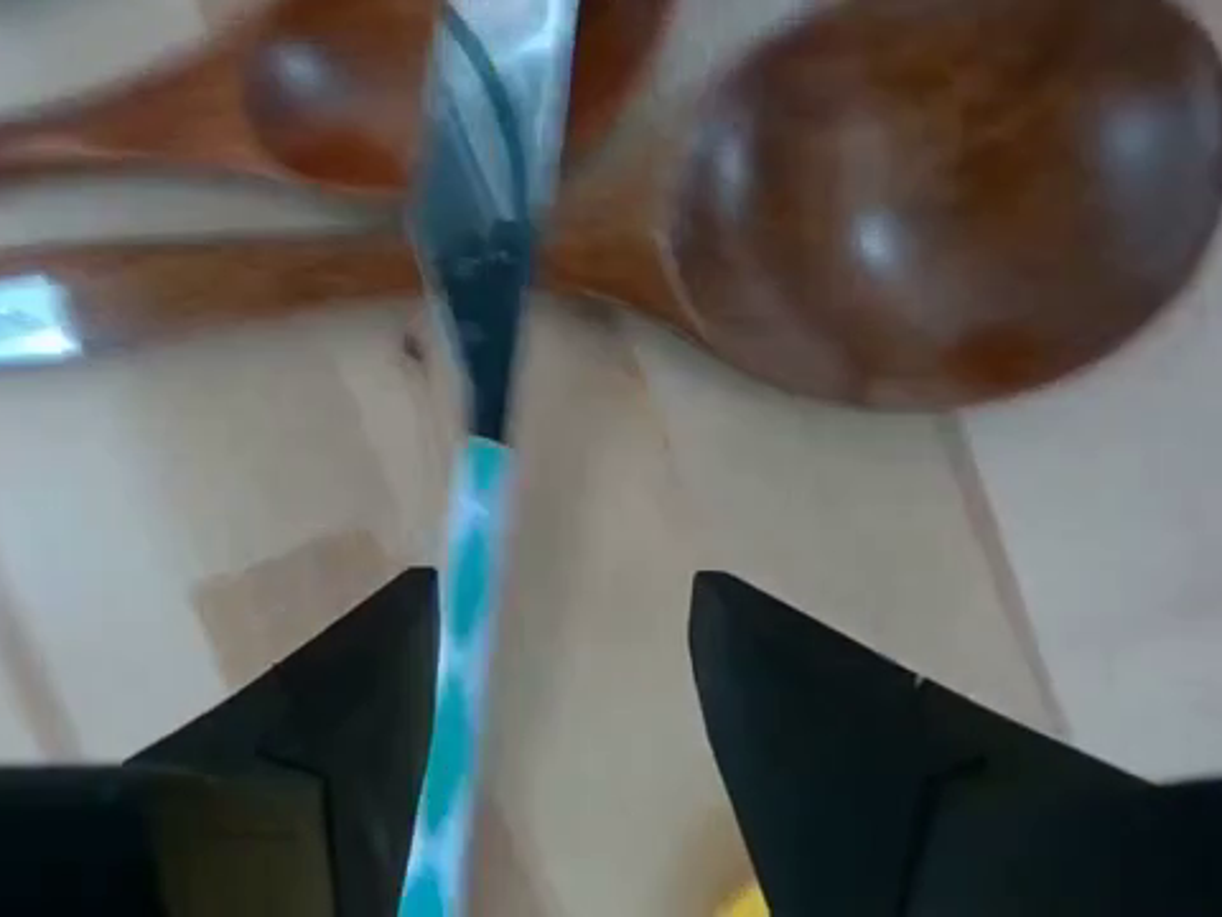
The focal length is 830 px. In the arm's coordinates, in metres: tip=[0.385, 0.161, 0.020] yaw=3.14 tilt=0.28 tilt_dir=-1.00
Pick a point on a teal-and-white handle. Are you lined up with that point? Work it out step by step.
Teal-and-white handle: pixel (467, 546)
Going straight down, the gripper lands at: (580, 554)
Error right in the picture ≈ -0.017 m
Error up in the picture ≈ 0.004 m
Picture right, in the arm's axes = (cos(yaw), sin(yaw)) = (cos(3.14), sin(3.14)) = (-1.000, 0.002)
Picture up, in the arm's axes = (-sin(yaw), cos(yaw)) = (-0.002, -1.000)
Move = error right × picture right + error up × picture up = -0.017 × (-1.000, 0.002) + 0.004 × (-0.002, -1.000) = (0.017, -0.004) m
Target = tip + move = (0.385, 0.161) + (0.017, -0.004) = (0.402, 0.157) m
Length of the move = √(0.017² + (-0.004)²) = 0.017 m
Lined up (within 0.02 m)? 0.017 < 0.02, so yes
